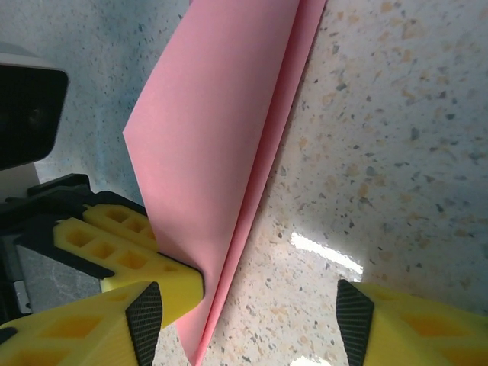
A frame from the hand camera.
Centering the tool tip on the pink sheet seen at (203, 130) calls for a sideways translation of 16 millimetres left.
The fingertips would draw level with the pink sheet seen at (203, 130) after a forward move of 34 millimetres.
In the camera picture, the jaws need to travel toward the pink sheet seen at (203, 130) by going up.
